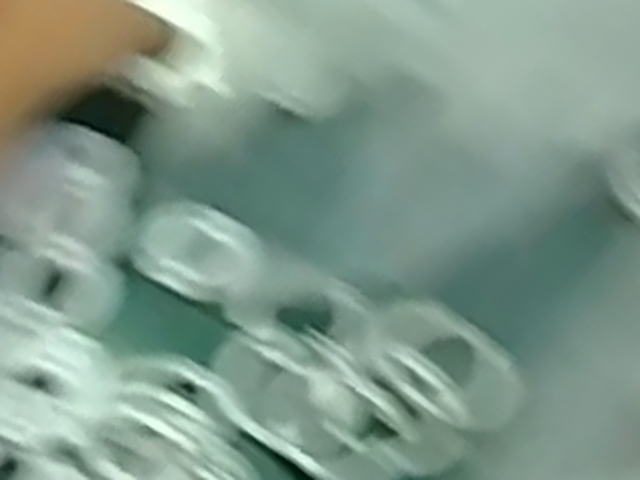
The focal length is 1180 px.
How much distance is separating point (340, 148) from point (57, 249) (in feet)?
0.45

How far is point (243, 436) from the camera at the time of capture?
0.45m

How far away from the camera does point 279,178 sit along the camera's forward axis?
0.53m

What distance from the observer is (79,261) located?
493 mm

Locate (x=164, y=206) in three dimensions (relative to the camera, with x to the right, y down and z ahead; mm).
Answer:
(-68, -15, 516)

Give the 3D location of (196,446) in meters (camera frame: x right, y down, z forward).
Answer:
(-0.047, 0.079, 0.445)

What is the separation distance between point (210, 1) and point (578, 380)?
0.26 m

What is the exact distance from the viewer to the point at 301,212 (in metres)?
0.52

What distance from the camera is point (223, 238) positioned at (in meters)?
0.51

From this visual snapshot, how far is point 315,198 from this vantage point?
52.3 cm

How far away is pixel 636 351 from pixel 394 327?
0.315ft

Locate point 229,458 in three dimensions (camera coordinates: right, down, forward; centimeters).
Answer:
(-3.5, 8.4, 44.6)

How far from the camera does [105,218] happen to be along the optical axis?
1.666 ft

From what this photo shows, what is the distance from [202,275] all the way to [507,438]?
143mm

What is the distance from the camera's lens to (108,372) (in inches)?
18.13

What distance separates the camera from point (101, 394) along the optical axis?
1.484 feet

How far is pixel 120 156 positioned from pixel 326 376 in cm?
14.7

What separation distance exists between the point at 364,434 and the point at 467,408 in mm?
43
